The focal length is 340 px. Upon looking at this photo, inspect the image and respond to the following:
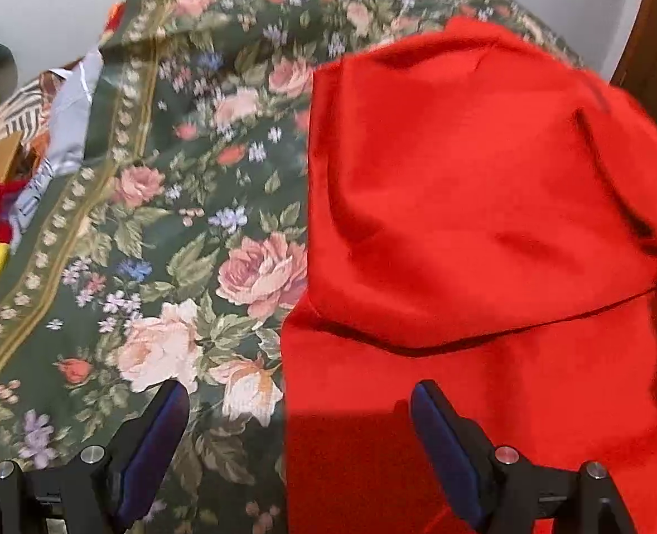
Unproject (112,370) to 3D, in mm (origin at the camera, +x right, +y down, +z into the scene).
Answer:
(-117, 55, 154)

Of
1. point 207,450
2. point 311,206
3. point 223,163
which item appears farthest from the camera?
point 223,163

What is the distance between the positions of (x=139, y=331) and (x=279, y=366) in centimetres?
8.7

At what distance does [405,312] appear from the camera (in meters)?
0.144

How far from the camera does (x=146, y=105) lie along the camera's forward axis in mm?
283

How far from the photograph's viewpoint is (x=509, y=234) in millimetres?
144

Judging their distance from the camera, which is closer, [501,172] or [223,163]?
[501,172]

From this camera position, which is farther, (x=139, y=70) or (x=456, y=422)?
(x=139, y=70)

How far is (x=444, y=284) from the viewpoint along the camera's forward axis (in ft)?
0.450

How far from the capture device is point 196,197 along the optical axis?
25.3 cm

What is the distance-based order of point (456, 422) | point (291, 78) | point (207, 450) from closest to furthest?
1. point (456, 422)
2. point (207, 450)
3. point (291, 78)

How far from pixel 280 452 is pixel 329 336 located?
2.34 inches

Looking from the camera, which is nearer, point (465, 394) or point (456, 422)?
point (456, 422)

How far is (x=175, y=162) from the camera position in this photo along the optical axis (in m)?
0.282

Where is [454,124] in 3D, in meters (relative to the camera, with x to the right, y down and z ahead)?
(0.082, -0.092, 0.197)

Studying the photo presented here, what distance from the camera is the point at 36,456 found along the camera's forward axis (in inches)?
3.93

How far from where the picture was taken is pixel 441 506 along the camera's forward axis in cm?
10.7

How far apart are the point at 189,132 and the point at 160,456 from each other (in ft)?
1.020

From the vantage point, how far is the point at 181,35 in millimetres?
267

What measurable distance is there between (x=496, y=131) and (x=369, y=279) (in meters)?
0.129

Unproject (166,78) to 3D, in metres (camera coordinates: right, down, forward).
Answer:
(-0.163, -0.202, 0.290)

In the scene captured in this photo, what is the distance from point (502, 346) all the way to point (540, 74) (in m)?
0.236

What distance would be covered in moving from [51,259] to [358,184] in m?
0.226
